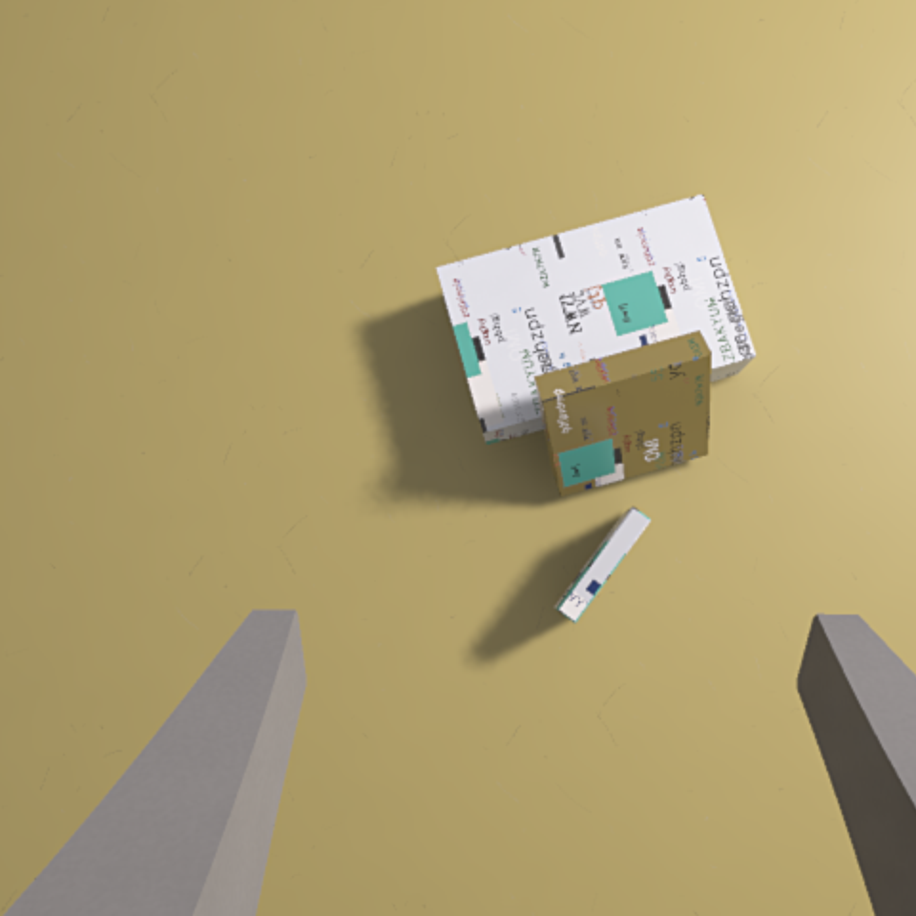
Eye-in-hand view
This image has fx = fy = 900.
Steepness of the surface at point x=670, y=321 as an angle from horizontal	0 deg
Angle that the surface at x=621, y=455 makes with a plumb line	31 deg
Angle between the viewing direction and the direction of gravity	9 deg
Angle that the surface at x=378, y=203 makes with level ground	0 deg
